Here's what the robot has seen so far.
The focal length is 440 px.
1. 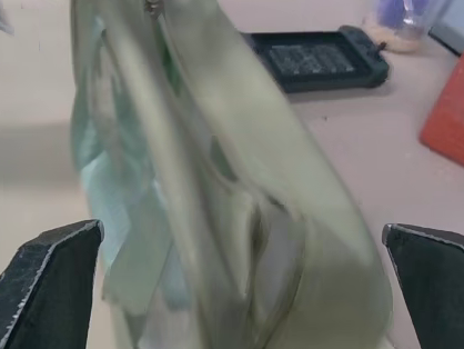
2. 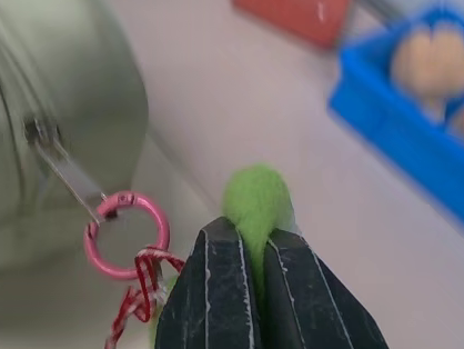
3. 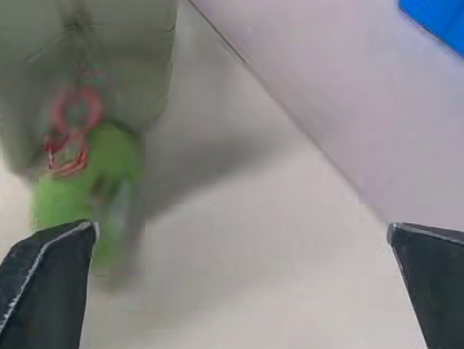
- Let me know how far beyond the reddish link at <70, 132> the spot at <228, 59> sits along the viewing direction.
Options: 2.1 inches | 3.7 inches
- 3.7 inches
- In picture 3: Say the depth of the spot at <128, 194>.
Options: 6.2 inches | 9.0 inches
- 9.0 inches
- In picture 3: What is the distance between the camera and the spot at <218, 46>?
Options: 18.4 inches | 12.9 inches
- 12.9 inches
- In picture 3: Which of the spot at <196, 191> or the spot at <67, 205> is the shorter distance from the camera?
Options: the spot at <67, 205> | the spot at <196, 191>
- the spot at <67, 205>
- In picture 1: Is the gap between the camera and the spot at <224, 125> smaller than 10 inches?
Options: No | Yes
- Yes
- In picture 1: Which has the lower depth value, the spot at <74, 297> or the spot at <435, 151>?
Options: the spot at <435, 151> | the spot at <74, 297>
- the spot at <74, 297>
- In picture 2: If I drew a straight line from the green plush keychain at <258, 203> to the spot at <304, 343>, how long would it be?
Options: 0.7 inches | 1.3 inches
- 1.3 inches
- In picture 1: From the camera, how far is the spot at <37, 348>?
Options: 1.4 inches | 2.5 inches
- 2.5 inches
